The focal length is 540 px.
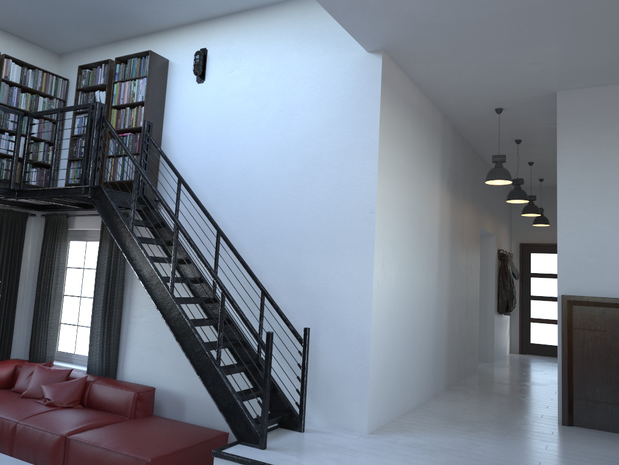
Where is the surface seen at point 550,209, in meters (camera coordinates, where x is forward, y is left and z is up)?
(10.72, -4.82, 0.04)

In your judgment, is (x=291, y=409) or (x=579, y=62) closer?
(x=291, y=409)

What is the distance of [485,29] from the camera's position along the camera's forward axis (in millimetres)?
4328

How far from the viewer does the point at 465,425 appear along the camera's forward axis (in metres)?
4.85

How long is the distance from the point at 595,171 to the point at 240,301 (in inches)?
146

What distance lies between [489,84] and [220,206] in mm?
3020

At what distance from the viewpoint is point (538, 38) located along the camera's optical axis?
14.5 feet

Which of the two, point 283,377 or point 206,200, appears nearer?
point 283,377

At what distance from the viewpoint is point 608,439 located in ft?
15.2

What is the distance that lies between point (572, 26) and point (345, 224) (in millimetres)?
2404

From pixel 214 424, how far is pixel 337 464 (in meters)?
1.88

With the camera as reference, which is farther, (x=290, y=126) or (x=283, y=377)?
(x=290, y=126)

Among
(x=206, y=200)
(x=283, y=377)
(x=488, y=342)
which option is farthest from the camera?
(x=488, y=342)

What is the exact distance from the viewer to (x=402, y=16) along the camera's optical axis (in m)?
4.19

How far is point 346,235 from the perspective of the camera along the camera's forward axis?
15.5 feet

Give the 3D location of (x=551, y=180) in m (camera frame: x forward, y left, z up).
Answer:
(9.99, -4.51, 0.57)

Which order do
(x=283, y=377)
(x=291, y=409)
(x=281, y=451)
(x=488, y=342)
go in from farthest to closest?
1. (x=488, y=342)
2. (x=283, y=377)
3. (x=291, y=409)
4. (x=281, y=451)

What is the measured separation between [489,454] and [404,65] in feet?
11.3

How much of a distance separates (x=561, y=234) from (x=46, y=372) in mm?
5510

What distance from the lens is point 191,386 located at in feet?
17.5

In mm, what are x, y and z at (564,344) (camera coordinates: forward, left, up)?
(5143, -2452, -1283)

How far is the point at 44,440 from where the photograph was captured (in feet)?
15.1

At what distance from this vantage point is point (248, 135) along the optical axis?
213 inches
